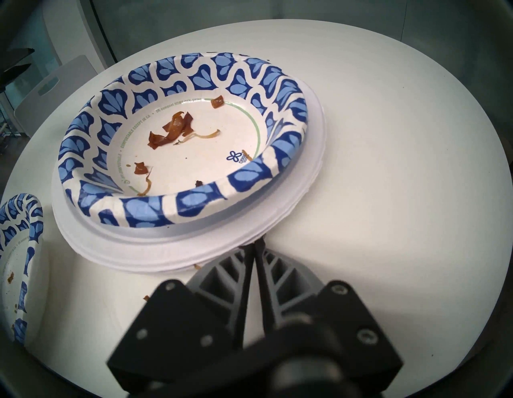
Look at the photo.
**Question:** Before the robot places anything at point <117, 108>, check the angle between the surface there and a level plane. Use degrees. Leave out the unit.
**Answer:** 81

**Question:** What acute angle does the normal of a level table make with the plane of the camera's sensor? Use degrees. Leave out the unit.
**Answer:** 55

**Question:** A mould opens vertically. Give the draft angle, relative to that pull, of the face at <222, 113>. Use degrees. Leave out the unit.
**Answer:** 81

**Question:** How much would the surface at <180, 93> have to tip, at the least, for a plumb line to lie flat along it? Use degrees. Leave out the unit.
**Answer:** 24

